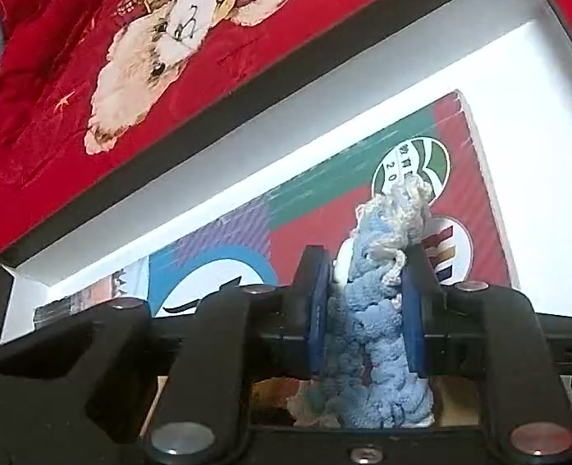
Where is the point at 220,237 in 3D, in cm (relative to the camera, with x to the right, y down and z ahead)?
(-2.7, 0.2, 25.5)

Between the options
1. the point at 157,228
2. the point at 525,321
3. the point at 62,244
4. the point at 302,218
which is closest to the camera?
the point at 525,321

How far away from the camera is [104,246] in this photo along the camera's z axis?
1.012ft

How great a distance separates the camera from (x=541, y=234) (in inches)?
6.20

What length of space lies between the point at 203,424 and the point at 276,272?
157mm

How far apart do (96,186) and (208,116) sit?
0.077 m

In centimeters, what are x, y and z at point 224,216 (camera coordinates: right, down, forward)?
(-2.6, -0.7, 25.8)

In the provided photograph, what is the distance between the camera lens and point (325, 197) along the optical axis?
22.1 cm

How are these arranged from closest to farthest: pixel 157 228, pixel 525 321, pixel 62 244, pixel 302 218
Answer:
pixel 525 321 → pixel 302 218 → pixel 157 228 → pixel 62 244

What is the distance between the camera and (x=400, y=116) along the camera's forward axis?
0.213 meters

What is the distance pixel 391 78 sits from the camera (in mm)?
217

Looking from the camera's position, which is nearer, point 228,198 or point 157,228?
point 228,198

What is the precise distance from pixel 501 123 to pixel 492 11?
1.71 inches

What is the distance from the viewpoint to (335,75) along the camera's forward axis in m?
0.224

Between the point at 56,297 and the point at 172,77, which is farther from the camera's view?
the point at 172,77

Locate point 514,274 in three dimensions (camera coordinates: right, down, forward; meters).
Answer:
(0.061, 0.013, 0.157)

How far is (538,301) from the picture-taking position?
0.150 m

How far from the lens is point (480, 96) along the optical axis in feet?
0.632

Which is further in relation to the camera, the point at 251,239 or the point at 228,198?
the point at 228,198

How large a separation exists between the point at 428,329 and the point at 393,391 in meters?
0.037

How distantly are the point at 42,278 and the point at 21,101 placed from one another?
320 mm

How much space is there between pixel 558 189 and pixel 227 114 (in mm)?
137

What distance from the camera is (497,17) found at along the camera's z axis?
194 millimetres
